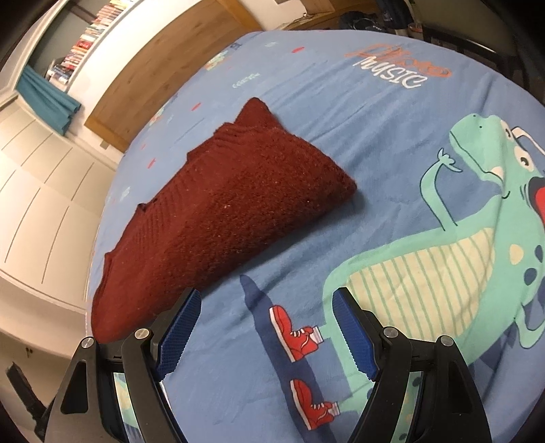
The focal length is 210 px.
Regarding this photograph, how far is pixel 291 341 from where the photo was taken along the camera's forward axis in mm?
146

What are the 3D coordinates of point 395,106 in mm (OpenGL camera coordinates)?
(142, 143, -174)

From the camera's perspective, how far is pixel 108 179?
4.842ft

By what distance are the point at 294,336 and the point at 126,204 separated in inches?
25.29

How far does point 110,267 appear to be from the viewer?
1.184ft

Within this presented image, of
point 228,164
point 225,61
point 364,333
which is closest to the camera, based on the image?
point 364,333

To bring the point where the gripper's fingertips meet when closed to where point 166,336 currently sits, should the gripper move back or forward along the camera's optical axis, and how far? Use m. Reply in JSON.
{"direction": "back", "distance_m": 0.058}

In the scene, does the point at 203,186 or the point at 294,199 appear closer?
the point at 294,199

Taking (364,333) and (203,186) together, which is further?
(203,186)

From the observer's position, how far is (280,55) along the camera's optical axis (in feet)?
1.46

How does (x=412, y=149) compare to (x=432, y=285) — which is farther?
(x=412, y=149)

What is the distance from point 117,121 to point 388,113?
76.64 inches

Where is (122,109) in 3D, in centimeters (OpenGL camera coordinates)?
(-120.0, 101.7, -118.6)

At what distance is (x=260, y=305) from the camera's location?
0.17 m

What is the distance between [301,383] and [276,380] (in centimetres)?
2.2

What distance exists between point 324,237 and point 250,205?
0.215 feet

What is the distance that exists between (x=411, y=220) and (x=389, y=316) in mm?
71

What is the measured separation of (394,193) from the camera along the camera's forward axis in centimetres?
14.7

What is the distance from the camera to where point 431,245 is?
0.383ft

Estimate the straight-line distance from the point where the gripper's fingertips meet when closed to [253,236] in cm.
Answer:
5.5

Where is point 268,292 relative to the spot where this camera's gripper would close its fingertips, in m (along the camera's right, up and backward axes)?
(-0.002, -0.013, -0.043)

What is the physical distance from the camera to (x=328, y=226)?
16.8 centimetres

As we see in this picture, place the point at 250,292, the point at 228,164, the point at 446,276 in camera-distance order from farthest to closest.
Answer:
the point at 228,164
the point at 250,292
the point at 446,276

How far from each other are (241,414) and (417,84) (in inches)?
16.27

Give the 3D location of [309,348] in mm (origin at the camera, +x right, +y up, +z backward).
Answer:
(30, -84, -137)

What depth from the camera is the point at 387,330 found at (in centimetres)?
7.2

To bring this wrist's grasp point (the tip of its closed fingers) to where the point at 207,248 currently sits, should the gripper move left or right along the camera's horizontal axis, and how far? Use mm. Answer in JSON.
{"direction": "left", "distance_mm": 56}
